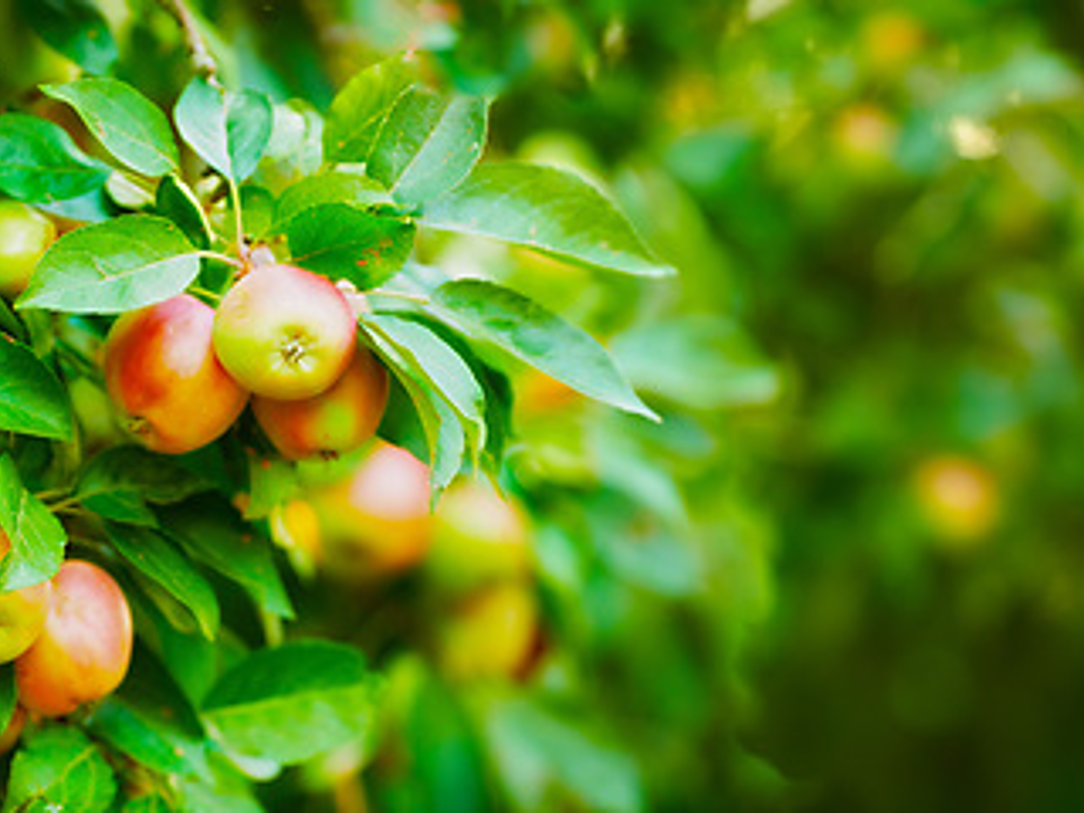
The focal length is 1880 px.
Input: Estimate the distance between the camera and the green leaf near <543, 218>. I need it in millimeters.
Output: 600 mm
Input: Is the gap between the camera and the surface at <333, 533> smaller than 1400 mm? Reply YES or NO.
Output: YES
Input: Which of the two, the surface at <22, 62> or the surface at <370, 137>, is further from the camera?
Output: The surface at <22, 62>
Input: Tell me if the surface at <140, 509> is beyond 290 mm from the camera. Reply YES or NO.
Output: YES
